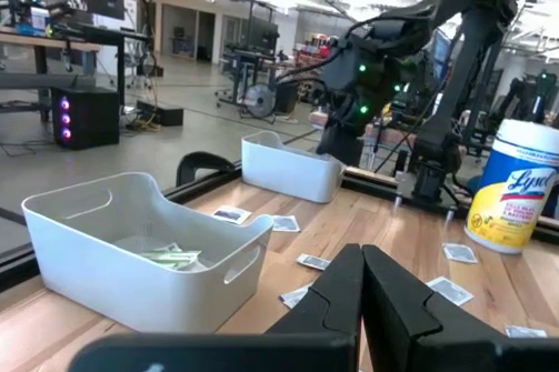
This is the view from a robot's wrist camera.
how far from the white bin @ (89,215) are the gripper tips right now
The white bin @ (89,215) is 0.376m away.
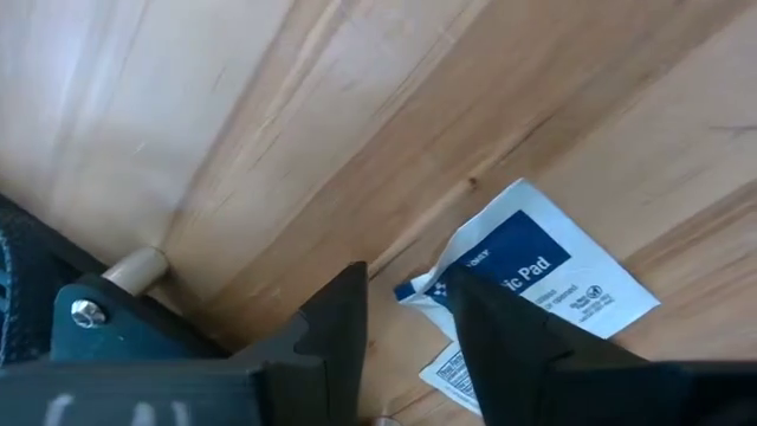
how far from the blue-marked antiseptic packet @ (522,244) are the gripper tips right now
The blue-marked antiseptic packet @ (522,244) is 0.032m away.
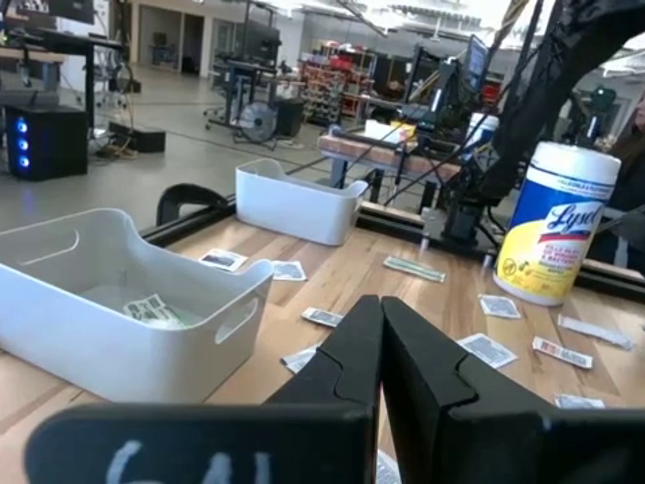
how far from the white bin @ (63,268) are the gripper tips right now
The white bin @ (63,268) is 0.383m away.
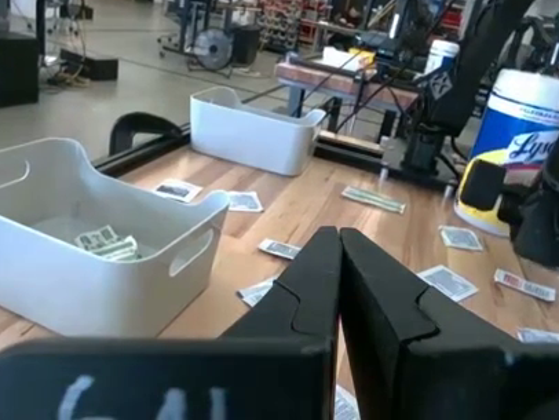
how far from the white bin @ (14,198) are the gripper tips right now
The white bin @ (14,198) is 0.384m away.
